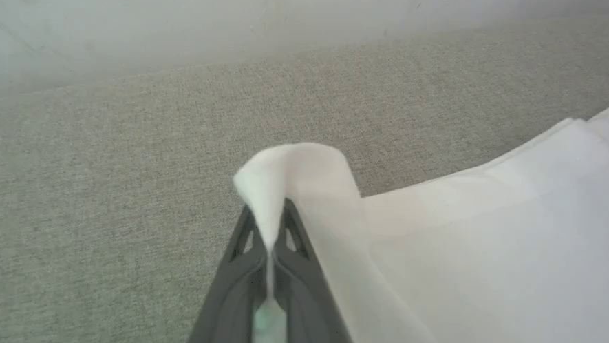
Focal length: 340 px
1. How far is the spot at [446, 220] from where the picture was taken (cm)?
18.0 cm
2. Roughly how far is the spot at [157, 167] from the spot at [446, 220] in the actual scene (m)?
0.154 m
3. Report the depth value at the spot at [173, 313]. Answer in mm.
141 mm
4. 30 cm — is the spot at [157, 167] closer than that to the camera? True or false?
true
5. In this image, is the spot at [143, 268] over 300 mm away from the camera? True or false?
false
